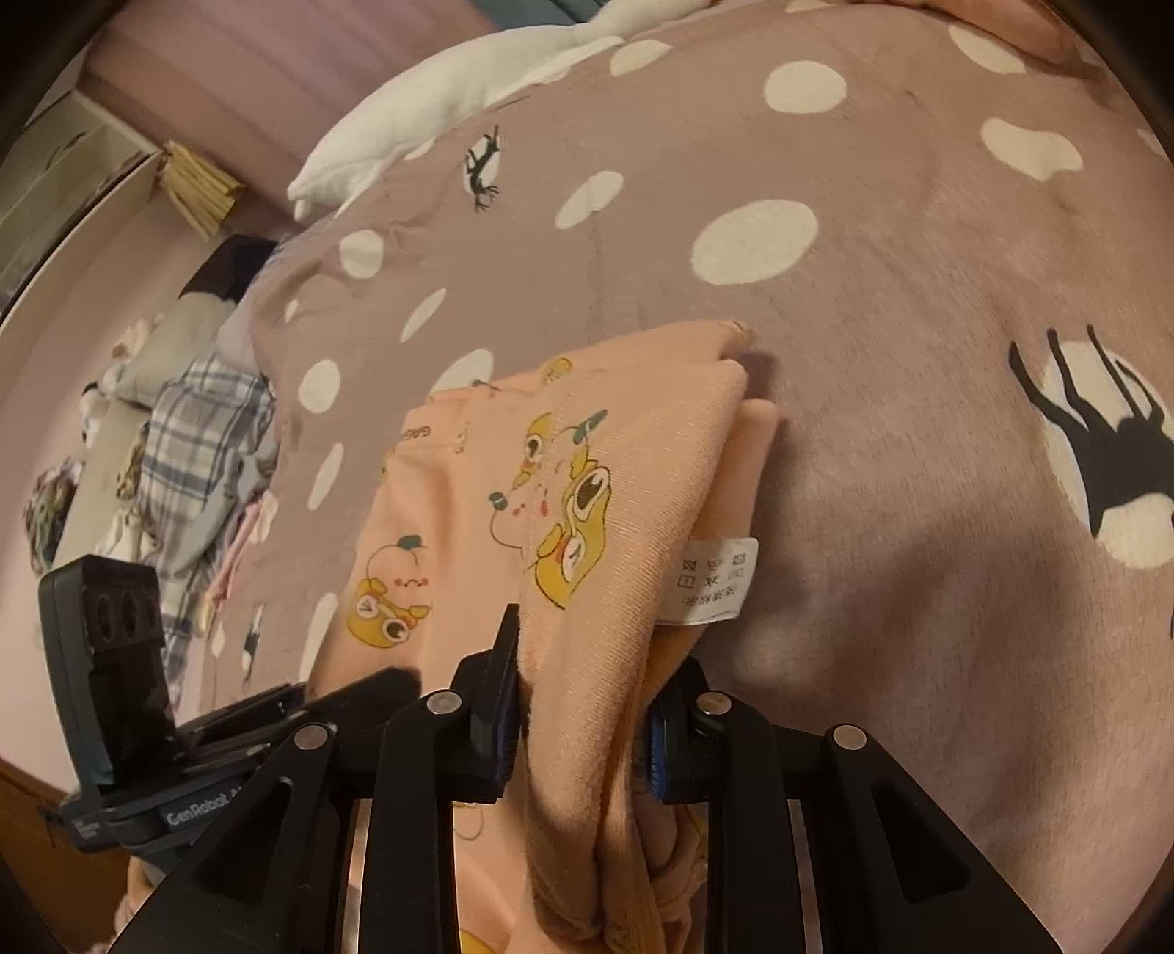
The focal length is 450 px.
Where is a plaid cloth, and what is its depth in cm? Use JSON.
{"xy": [198, 433], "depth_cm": 67.5}
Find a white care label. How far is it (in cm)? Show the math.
Position in the image: (711, 580)
Edges: (709, 541), (709, 624)
Apparent size = 624 - 541 = 83 px
Actual size ≈ 1.7 cm
Distance = focal length * actual size / apparent size = 450 * 1.7 / 83 = 9.2 cm
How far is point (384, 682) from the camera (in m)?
0.15
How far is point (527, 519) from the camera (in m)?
0.13
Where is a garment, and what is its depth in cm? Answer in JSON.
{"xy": [588, 514], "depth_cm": 9.9}
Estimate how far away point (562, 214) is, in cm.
31.2
